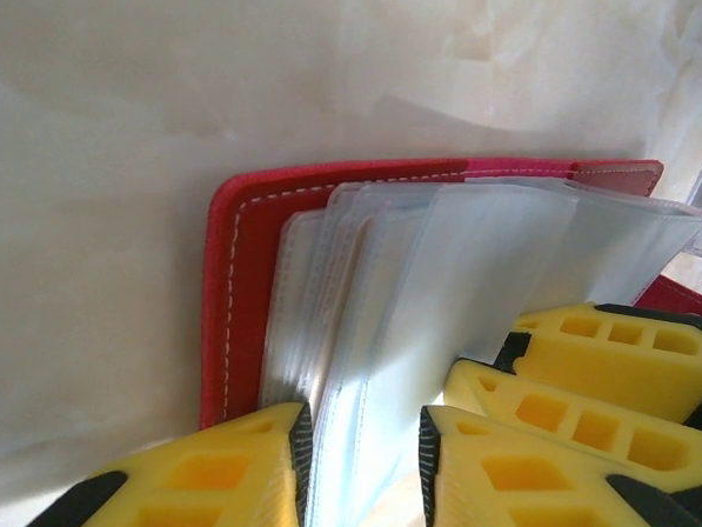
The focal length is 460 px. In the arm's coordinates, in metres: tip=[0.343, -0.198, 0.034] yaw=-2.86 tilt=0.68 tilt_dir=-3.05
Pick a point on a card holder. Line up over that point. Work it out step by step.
Card holder: at (247, 266)
Spot straight below the gripper: (345, 403)
Offset right in the image ≈ -0.015 m
Offset up in the image ≈ 0.039 m
Image right, in the arm's axes = (cos(yaw), sin(yaw)) = (cos(-2.86), sin(-2.86)) = (-0.961, -0.278)
Image up, in the arm's axes = (-sin(yaw), cos(yaw)) = (0.278, -0.961)
Move = offset right · image right + offset up · image up = -0.015 · (-0.961, -0.278) + 0.039 · (0.278, -0.961) = (0.025, -0.033) m
Target = tip + move = (0.343, -0.198) + (0.025, -0.033) = (0.368, -0.231) m
Length of the move = √(0.025² + (-0.033)²) = 0.041 m
Lined up already (within 0.02 m)? 0.041 ≥ 0.02, so no
